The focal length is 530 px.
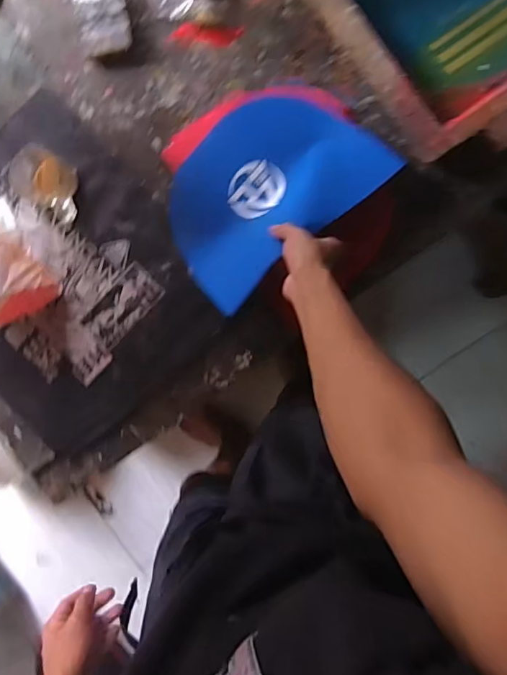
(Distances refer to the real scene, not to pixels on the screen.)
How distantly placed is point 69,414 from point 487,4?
80.6cm

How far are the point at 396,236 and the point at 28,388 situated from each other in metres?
0.57

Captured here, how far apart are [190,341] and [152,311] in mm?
70

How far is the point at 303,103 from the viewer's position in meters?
0.70

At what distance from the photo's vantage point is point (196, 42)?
27.08 inches

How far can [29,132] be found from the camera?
698 millimetres

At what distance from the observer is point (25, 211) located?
70.2 centimetres

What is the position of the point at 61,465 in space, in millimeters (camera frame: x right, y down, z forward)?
(-296, 193, 800)

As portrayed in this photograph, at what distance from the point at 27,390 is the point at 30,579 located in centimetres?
97.5

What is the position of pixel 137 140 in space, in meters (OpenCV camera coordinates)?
(-0.165, -0.280, 0.707)

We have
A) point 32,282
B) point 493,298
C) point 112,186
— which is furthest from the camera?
point 493,298

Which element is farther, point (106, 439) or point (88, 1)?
point (106, 439)

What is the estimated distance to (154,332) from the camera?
0.75 metres

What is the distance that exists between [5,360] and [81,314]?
0.433 ft

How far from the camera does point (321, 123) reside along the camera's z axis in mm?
695

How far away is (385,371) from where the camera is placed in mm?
434

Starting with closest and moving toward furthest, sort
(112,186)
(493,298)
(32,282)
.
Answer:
(32,282)
(112,186)
(493,298)

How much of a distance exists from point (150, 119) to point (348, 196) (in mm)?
295

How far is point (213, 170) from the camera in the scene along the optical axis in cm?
71.5

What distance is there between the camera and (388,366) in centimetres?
44.1

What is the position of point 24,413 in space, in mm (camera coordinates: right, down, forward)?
(-345, 111, 771)

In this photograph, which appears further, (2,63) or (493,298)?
(493,298)
